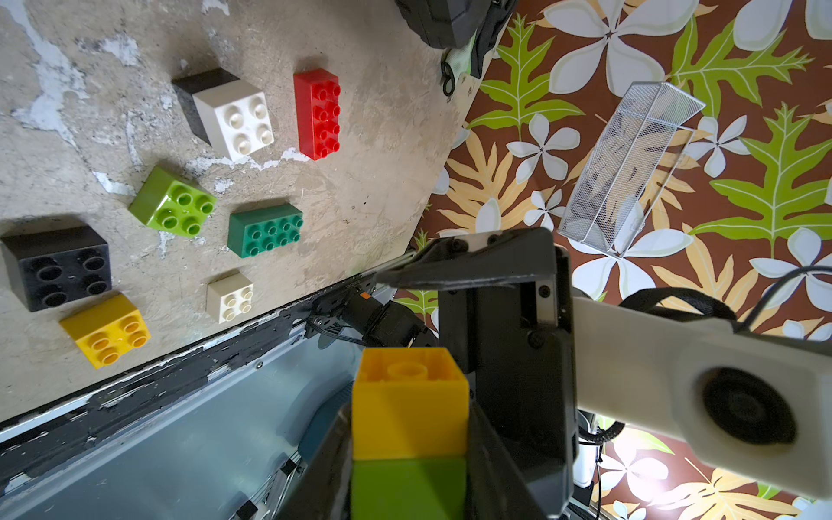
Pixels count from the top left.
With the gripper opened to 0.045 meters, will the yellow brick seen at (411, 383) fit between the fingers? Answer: Yes.
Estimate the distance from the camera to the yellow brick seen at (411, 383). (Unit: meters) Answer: 0.081 meters.
